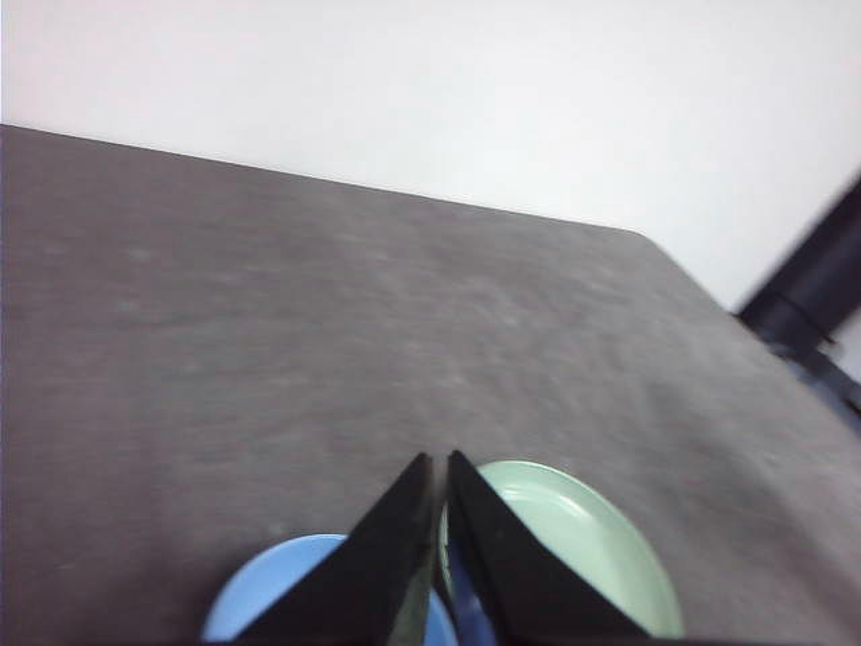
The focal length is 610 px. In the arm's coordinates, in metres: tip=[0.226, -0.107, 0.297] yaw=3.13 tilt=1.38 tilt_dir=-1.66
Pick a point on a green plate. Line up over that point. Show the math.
Green plate: pixel (577, 537)
Where the gripper would land: below the picture
Gap right in the picture ≈ 0.232 m
Gap up in the picture ≈ 0.252 m
Picture right, in the arm's axes = (cos(yaw), sin(yaw)) = (cos(3.13), sin(3.13)) = (-1.000, 0.012)
Picture up, in the arm's axes = (-sin(yaw), cos(yaw)) = (-0.012, -1.000)
Move = gap right · picture right + gap up · picture up = 0.232 · (-1.000, 0.012) + 0.252 · (-0.012, -1.000) = (-0.235, -0.249) m
Target = tip + move = (0.226, -0.107) + (-0.235, -0.249) = (-0.009, -0.356) m
Distance to move = √((-0.235)² + (-0.249)²) = 0.342 m
Already lined up (within 0.02 m)? 0.342 ≥ 0.02, so no
